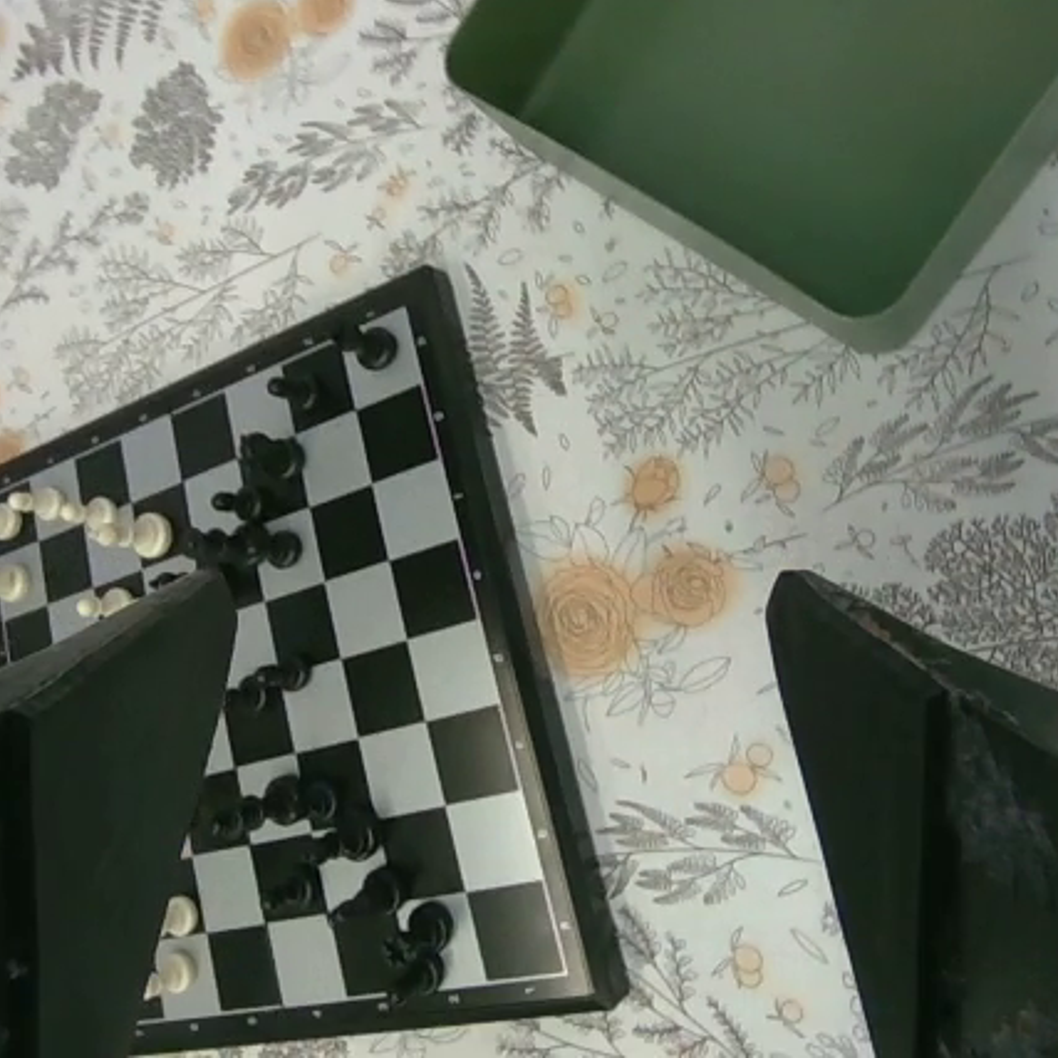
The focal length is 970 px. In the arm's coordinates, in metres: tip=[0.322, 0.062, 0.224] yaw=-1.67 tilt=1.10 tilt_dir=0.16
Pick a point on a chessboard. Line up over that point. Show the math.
Chessboard: at (427, 717)
Where the gripper would land: (776, 620)
Gap right in the image ≈ -0.128 m
Gap up in the image ≈ -0.034 m
Image right, in the arm's axes = (cos(yaw), sin(yaw)) = (cos(-1.67), sin(-1.67)) = (-0.099, -0.995)
Image up, in the arm's axes = (-sin(yaw), cos(yaw)) = (0.995, -0.099)
Move = gap right × image right + gap up × image up = -0.128 × (-0.099, -0.995) + (-0.034) × (0.995, -0.099) = (-0.021, 0.131) m
New position = tip + move = (0.322, 0.062) + (-0.021, 0.131) = (0.301, 0.193) m
Length of the move = √((-0.021)² + 0.131²) = 0.133 m
Lined up before the move (within 0.02 m)? 0.133 ≥ 0.02, so no
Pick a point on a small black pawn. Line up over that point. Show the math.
Small black pawn: at (372, 345)
Where the gripper would land: (776, 620)
Gap right in the image ≈ -0.141 m
Gap up in the image ≈ 0.108 m
Image right, in the arm's axes = (cos(yaw), sin(yaw)) = (cos(-1.67), sin(-1.67)) = (-0.099, -0.995)
Image up, in the arm's axes = (-sin(yaw), cos(yaw)) = (0.995, -0.099)
Move = gap right × image right + gap up × image up = -0.141 × (-0.099, -0.995) + 0.108 × (0.995, -0.099) = (0.121, 0.130) m
New position = tip + move = (0.322, 0.062) + (0.121, 0.130) = (0.443, 0.192) m
Length of the move = √(0.121² + 0.130²) = 0.178 m
Lined up before the move (within 0.02 m)? 0.178 ≥ 0.02, so no
